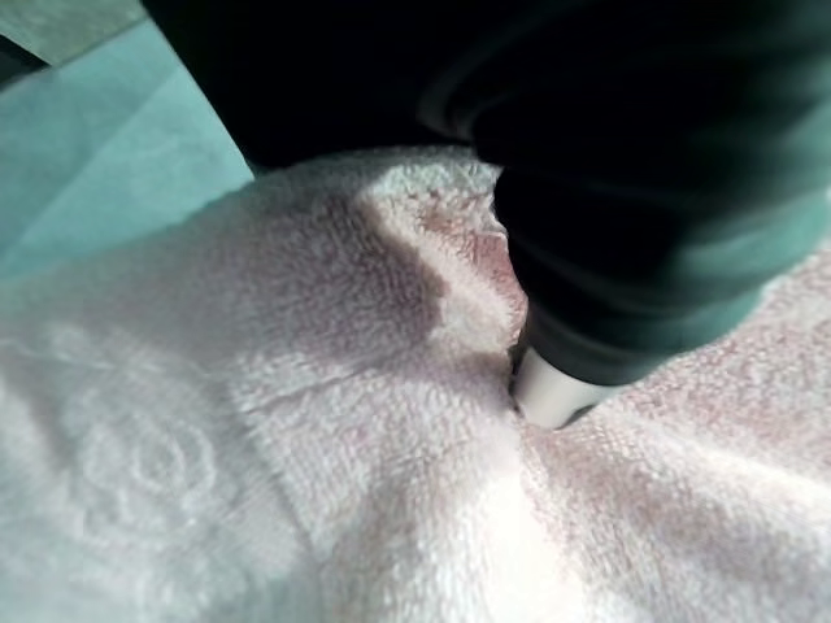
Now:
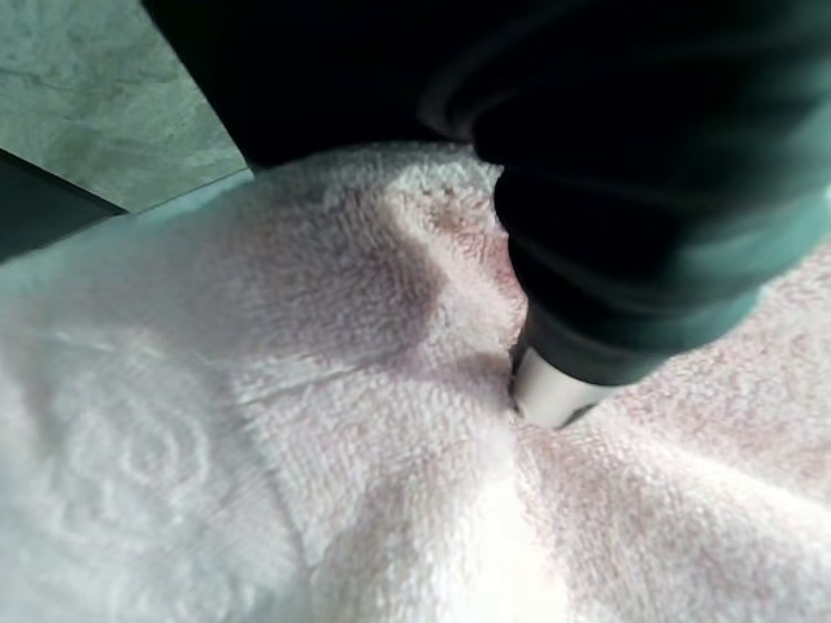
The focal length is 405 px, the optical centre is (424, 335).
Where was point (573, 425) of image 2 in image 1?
moved
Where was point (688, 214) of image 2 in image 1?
on the gripper
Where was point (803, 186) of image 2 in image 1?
on the gripper
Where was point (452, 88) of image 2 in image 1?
on the gripper
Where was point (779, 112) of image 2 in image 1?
on the gripper
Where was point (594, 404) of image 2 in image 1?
on the gripper
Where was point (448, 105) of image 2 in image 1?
on the gripper
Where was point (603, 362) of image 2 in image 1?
on the gripper
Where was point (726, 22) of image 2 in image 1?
on the gripper
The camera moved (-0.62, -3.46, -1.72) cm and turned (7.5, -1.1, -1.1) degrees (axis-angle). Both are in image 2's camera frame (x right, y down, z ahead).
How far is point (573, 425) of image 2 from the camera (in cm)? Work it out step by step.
Match in image 1: it moved, so can't triangulate
Depth by eye ≈ 9.6 cm
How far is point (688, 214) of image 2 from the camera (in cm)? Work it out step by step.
Match in image 1: it moves with the camera, so can't triangulate
Depth by eye ≈ 4.9 cm
